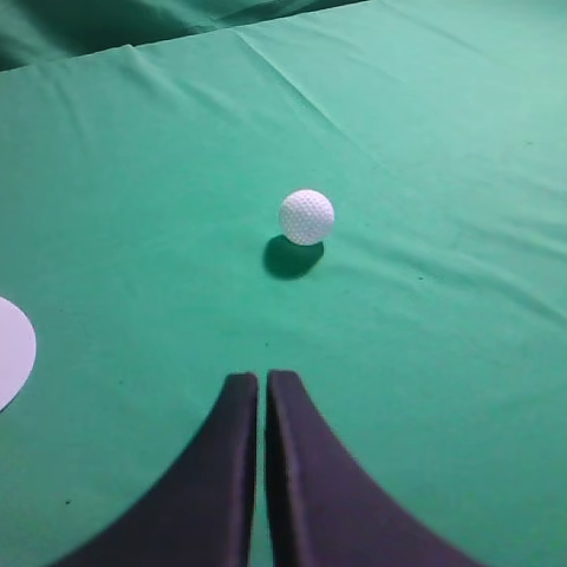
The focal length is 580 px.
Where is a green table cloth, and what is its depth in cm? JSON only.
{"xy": [103, 189], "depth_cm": 47.7}
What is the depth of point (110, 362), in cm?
34.6
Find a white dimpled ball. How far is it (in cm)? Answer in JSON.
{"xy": [307, 215], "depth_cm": 39.0}
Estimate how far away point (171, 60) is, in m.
0.658
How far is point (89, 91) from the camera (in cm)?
60.6
